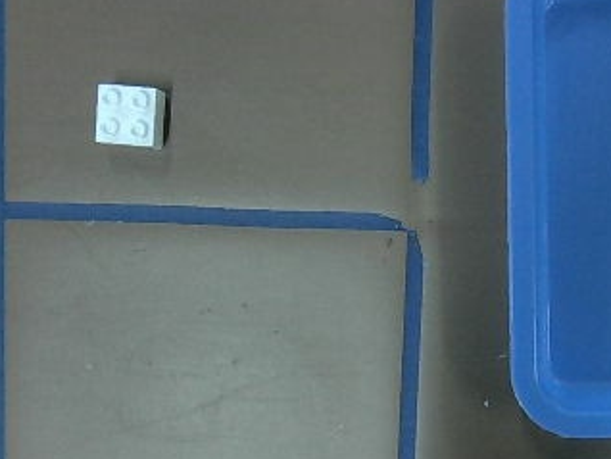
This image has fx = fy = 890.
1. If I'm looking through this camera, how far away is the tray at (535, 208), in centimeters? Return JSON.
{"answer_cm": 46.5}
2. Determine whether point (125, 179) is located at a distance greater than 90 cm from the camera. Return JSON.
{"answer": false}
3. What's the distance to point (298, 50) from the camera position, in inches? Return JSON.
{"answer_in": 20.1}
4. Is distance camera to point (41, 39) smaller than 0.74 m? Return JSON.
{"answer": true}
